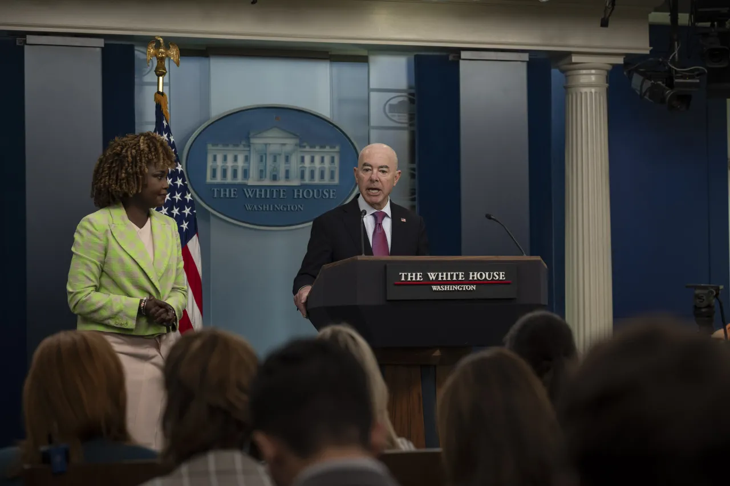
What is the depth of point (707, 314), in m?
10.820
